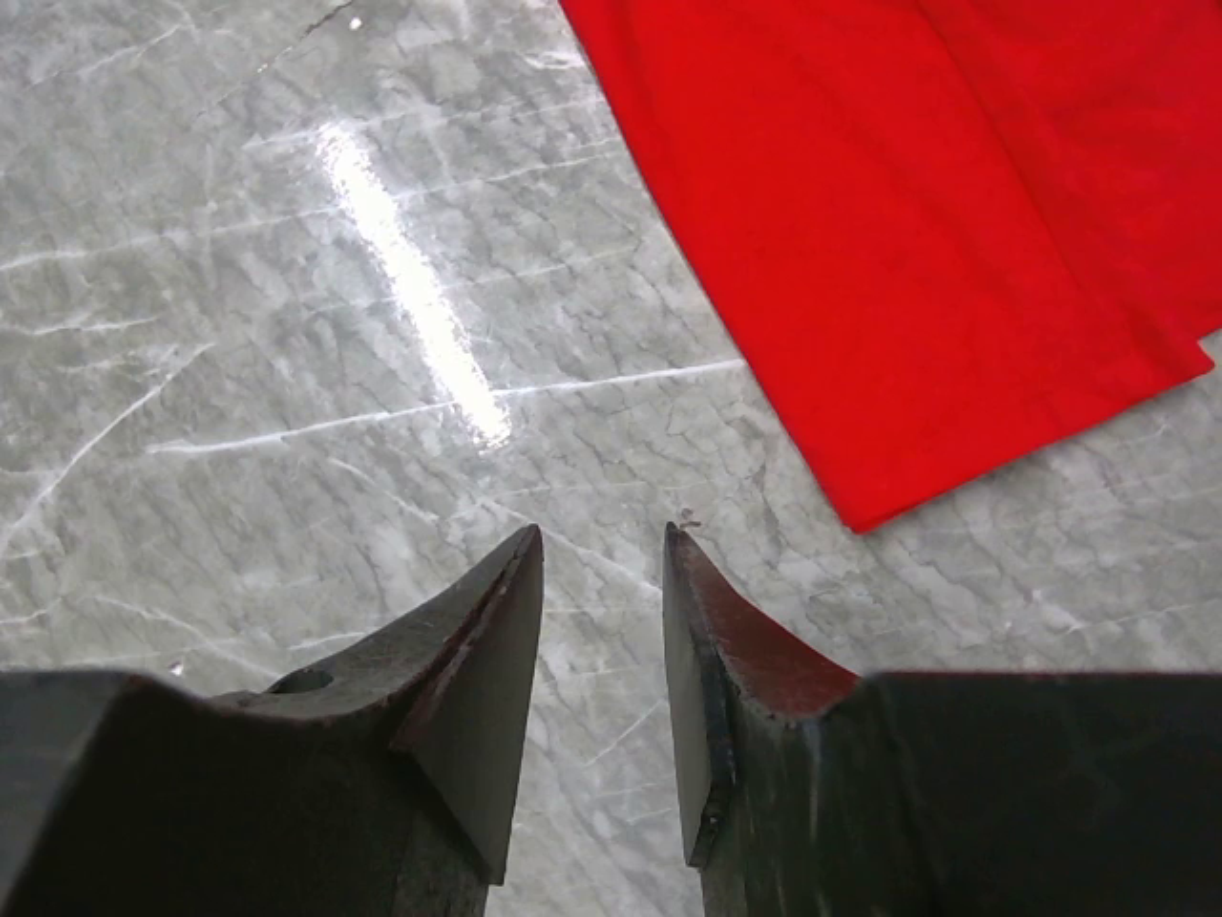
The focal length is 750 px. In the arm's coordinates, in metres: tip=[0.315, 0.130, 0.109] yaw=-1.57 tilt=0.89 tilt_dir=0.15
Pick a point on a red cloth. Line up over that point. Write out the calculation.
Red cloth: pixel (944, 209)
Spot straight below the gripper: (665, 512)
Offset right in the image: about 0.085 m
Offset up in the image: about 0.094 m
Image right, in the arm's axes = (cos(yaw), sin(yaw)) = (cos(-1.57), sin(-1.57)) = (0.001, -1.000)
Image up, in the arm's axes = (-sin(yaw), cos(yaw)) = (1.000, 0.001)
Move = offset right * image right + offset up * image up = 0.085 * (0.001, -1.000) + 0.094 * (1.000, 0.001) = (0.094, -0.085) m
Target = tip + move = (0.315, 0.130) + (0.094, -0.085) = (0.409, 0.045) m
Length of the move = sqrt(0.094^2 + (-0.085)^2) = 0.127 m
Lined up already (within 0.02 m)? 0.127 >= 0.02, so no
